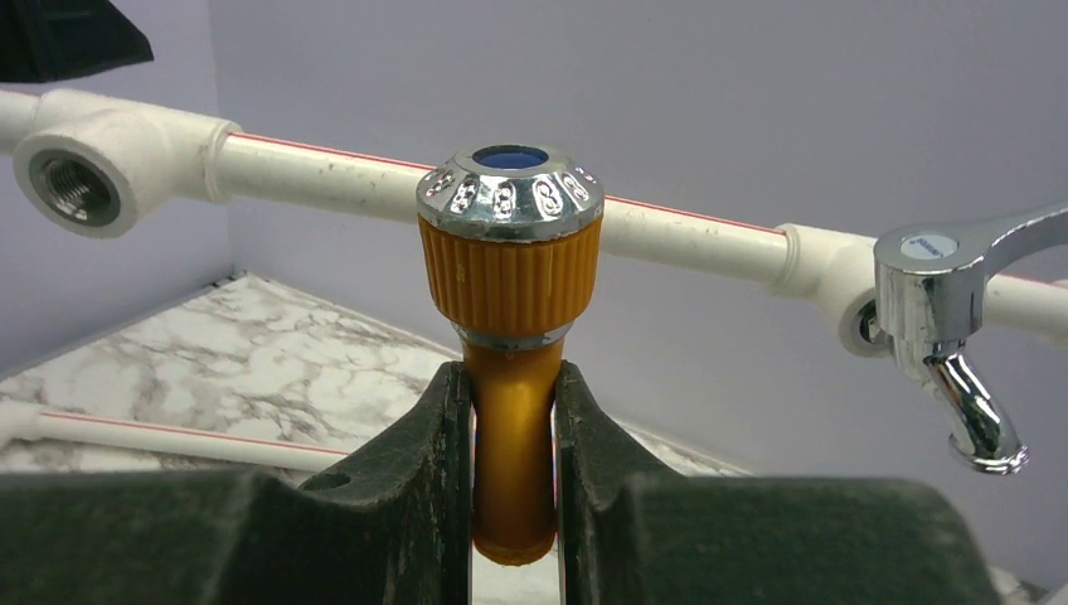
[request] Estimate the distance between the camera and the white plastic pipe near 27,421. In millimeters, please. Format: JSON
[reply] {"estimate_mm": 526}
